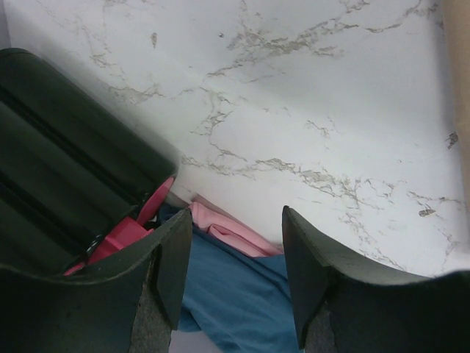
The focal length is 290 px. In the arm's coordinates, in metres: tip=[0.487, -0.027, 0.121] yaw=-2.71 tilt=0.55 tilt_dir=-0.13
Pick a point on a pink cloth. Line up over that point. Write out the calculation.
Pink cloth: pixel (219, 226)
Going straight down, the gripper lands at: (297, 135)
Offset right in the picture ≈ -0.070 m
Offset up in the picture ≈ -0.115 m
Picture right, in the arm's axes = (cos(yaw), sin(yaw)) = (cos(-2.71), sin(-2.71)) = (-0.908, -0.418)
Picture up, in the arm's axes = (-sin(yaw), cos(yaw)) = (0.418, -0.908)
Move = offset right × picture right + offset up × picture up = -0.070 × (-0.908, -0.418) + (-0.115) × (0.418, -0.908) = (0.015, 0.134) m
Target = tip + move = (0.487, -0.027) + (0.015, 0.134) = (0.502, 0.107) m
Length of the move = √(0.015² + 0.134²) = 0.135 m
Lined up to begin with (within 0.02 m)? 0.135 ≥ 0.02, so no
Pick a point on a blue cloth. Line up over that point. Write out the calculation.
Blue cloth: pixel (237, 296)
Going straight down, the gripper lands at: (297, 135)
Offset right in the picture ≈ -0.040 m
Offset up in the picture ≈ -0.200 m
Picture right, in the arm's axes = (cos(yaw), sin(yaw)) = (cos(-2.71), sin(-2.71)) = (-0.908, -0.418)
Picture up, in the arm's axes = (-sin(yaw), cos(yaw)) = (0.418, -0.908)
Move = offset right × picture right + offset up × picture up = -0.040 × (-0.908, -0.418) + (-0.200) × (0.418, -0.908) = (-0.047, 0.198) m
Target = tip + move = (0.487, -0.027) + (-0.047, 0.198) = (0.440, 0.171) m
Length of the move = √((-0.047)² + 0.198²) = 0.204 m
Lined up to begin with (within 0.02 m)? 0.204 ≥ 0.02, so no
